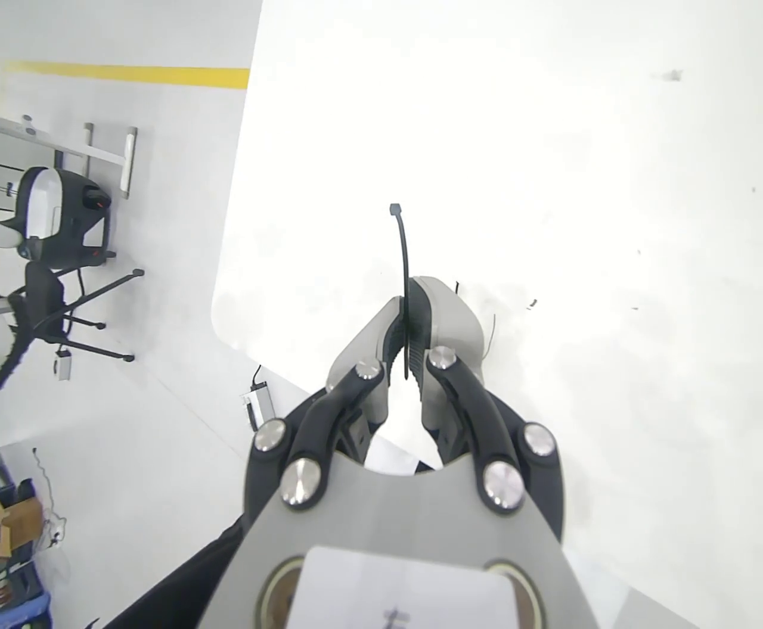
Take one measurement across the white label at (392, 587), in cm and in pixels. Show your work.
True size ≈ 3.8 cm
Opposite edges: (297, 587), (512, 587)
Apparent size = 512 - 297 = 215 px
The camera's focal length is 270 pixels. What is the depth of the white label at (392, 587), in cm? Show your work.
Distance = focal length · true size / apparent size = 270 · 3.8 / 215 = 4.8 cm
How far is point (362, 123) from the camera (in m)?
0.33
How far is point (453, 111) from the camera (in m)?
0.28
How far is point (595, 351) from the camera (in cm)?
23.4
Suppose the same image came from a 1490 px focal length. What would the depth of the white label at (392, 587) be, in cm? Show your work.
Distance = focal length · true size / apparent size = 1490 · 3.8 / 215 = 26.3 cm
